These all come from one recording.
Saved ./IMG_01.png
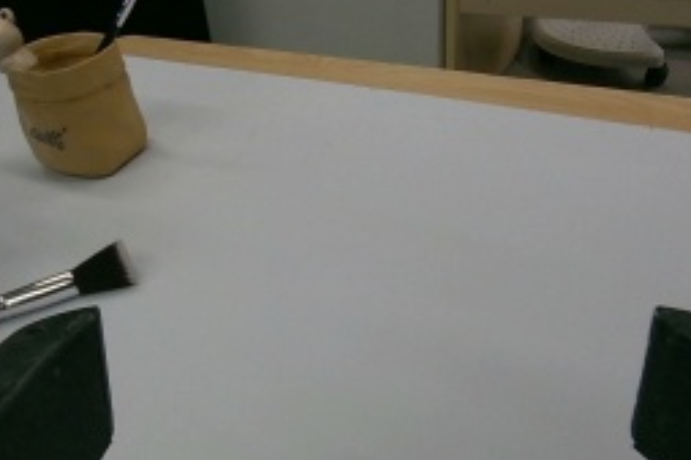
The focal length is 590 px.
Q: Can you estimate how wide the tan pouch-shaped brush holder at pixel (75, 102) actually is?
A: about 0.076 m
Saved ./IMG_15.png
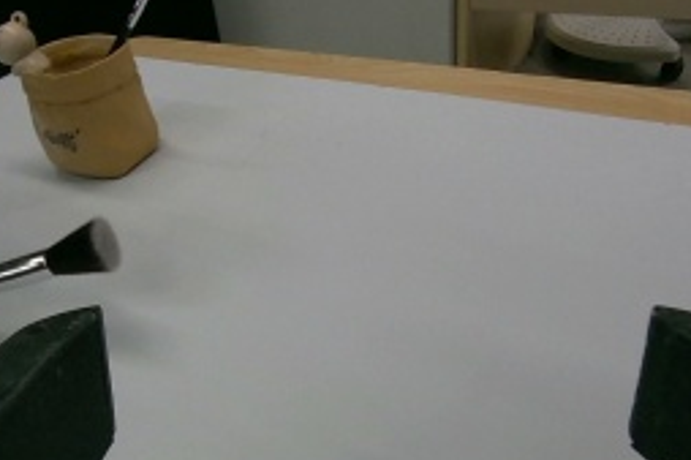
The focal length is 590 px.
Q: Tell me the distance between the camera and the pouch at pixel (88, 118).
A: about 0.384 m
